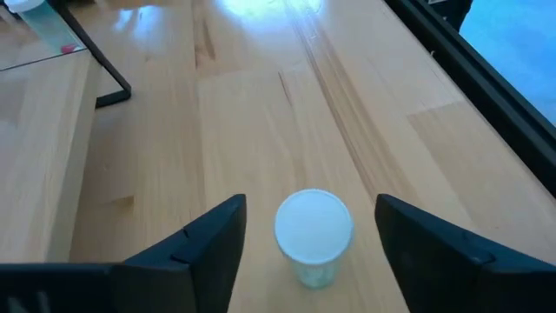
The z-distance from the camera to the greenish medicine bottle is 9.4 cm.
Lining my fingers up with the greenish medicine bottle takes a sideways move of 0.1 cm right.
